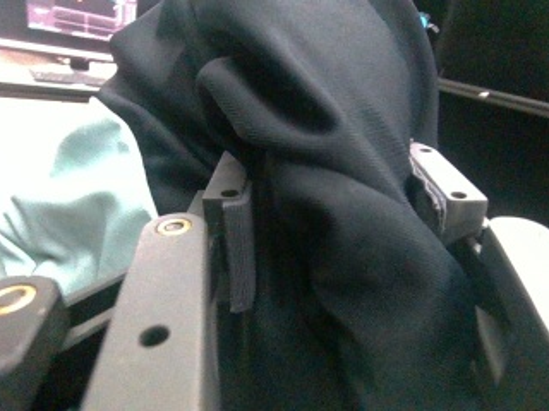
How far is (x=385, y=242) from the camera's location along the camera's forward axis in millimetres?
78

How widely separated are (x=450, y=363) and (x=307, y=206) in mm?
46

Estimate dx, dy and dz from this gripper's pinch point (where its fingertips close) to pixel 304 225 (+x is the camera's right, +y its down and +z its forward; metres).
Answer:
(-0.011, 0.002, -0.026)

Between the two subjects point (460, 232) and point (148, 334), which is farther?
point (460, 232)

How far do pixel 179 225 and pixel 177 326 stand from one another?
29 millimetres

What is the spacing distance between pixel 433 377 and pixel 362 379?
0.59 inches

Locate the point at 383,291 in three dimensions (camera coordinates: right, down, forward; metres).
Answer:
(0.024, 0.019, 0.079)

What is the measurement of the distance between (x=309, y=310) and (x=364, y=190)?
33mm

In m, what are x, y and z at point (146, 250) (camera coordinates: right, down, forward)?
(-0.024, 0.009, 0.072)

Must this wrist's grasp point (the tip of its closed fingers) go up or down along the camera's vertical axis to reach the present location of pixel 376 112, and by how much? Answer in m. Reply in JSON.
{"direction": "up", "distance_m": 0.026}

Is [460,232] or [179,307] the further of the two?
[460,232]

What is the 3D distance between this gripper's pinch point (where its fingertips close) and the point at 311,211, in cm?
3.1

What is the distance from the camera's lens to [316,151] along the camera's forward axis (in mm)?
84

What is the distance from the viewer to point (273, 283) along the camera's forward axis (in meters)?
0.094

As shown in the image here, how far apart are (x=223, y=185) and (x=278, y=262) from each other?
0.077 ft

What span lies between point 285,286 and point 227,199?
0.087 feet

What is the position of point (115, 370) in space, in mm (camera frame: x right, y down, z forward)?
(-21, 22, 50)

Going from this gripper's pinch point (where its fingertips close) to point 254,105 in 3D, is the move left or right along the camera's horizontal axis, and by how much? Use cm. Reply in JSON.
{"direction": "left", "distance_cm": 2.3}

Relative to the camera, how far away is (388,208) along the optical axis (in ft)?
0.264

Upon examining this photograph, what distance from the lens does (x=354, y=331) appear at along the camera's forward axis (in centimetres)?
8.1

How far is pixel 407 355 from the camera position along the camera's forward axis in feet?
0.251

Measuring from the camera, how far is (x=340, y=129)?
84 millimetres

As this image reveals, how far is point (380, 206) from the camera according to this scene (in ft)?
0.262

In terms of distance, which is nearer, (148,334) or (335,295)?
(148,334)

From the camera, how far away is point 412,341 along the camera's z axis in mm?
76
